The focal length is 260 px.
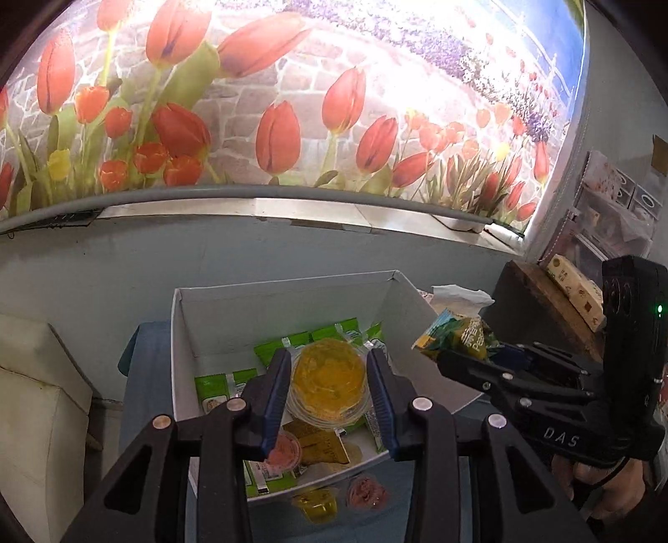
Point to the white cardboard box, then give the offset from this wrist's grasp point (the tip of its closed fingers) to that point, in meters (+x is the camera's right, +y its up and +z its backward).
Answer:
(284, 292), offset (-0.052, 0.031, -0.160)

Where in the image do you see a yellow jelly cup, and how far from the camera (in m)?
(329, 381), 0.116 m

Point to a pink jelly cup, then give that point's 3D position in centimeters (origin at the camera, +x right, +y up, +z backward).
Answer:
(368, 493), at (3.8, -20.2, -19.3)

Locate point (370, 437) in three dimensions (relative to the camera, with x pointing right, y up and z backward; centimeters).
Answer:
(4.8, -17.7, -26.6)

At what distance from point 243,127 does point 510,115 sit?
504 millimetres

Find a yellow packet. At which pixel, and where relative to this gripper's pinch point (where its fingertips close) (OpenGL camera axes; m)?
[321,448], offset (-0.008, -0.127, -0.093)

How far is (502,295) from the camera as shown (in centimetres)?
69.6

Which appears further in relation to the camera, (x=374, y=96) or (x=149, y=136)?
(x=374, y=96)

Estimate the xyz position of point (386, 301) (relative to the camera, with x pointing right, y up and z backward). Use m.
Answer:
(0.084, -0.019, -0.375)

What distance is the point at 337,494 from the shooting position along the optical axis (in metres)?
0.210

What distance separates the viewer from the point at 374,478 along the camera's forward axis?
9.11 inches

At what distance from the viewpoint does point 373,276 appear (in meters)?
0.336

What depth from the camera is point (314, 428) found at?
0.239m

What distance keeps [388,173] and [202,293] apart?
324 mm

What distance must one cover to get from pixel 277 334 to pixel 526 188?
2.344 ft

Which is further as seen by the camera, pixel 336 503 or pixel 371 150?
pixel 371 150

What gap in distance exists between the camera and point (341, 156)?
331 millimetres

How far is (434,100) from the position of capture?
295mm

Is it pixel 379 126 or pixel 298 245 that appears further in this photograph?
pixel 298 245

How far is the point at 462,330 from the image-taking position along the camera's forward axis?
0.499ft

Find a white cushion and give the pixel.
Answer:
(38, 396)

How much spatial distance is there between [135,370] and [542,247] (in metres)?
1.029
